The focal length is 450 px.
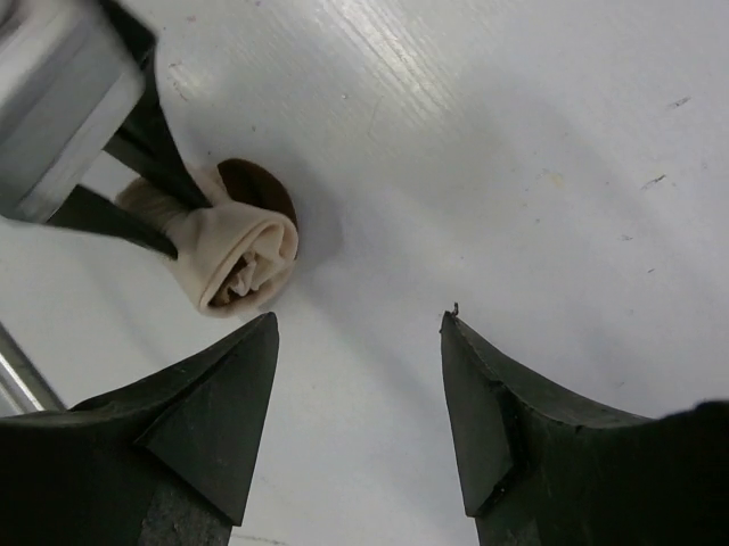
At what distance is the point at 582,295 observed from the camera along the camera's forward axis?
0.738 feet

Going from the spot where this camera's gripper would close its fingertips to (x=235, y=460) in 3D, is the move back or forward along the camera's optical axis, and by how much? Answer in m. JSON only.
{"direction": "back", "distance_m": 0.043}

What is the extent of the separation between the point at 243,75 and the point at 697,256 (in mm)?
254

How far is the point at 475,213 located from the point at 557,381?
0.098m

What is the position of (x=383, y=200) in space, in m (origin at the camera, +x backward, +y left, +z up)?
(-0.243, -0.005, 0.038)

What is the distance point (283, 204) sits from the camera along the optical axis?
0.249 meters

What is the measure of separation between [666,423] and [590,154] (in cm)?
20.6

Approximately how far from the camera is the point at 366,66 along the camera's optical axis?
9.28 inches

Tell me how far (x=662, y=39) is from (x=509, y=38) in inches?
2.67

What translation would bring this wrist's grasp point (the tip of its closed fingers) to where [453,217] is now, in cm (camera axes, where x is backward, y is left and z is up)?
(-8.6, -4.7, 4.6)

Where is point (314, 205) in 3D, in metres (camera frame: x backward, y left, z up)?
(-0.252, 0.033, 0.037)

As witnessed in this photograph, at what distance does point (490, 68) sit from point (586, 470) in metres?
0.214

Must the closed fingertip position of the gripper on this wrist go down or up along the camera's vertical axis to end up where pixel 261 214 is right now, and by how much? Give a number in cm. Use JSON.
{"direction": "up", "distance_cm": 4.6}

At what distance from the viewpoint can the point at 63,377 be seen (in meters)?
0.311

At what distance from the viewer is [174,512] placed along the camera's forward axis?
76 millimetres

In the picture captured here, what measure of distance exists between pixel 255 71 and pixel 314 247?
0.105 m

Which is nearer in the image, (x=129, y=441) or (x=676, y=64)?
(x=129, y=441)

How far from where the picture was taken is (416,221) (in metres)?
0.240

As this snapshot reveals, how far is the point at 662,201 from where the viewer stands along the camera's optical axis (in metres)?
0.211

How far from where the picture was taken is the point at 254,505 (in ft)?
0.945

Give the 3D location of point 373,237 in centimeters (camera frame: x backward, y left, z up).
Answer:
(-24.7, 0.0, 1.8)

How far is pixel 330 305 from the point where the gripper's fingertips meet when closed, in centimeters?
11.0

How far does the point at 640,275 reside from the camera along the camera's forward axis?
0.218m

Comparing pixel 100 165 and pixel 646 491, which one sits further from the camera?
pixel 100 165

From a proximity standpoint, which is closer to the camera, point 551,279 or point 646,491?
point 646,491

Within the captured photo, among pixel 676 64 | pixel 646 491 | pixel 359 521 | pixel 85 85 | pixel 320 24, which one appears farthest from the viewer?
pixel 359 521

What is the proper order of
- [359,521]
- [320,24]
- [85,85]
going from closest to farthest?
[85,85]
[320,24]
[359,521]
